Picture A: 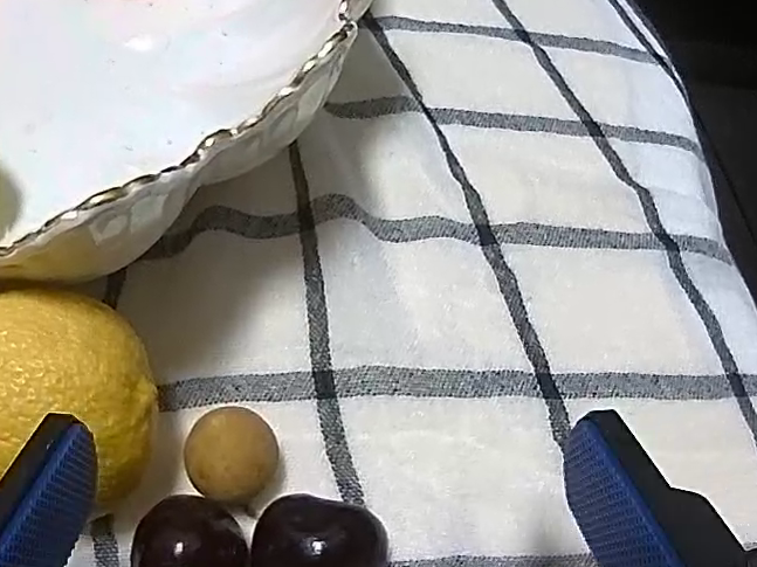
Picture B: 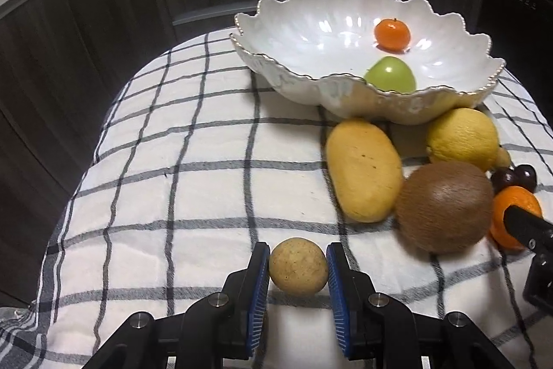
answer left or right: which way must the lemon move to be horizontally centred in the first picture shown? right
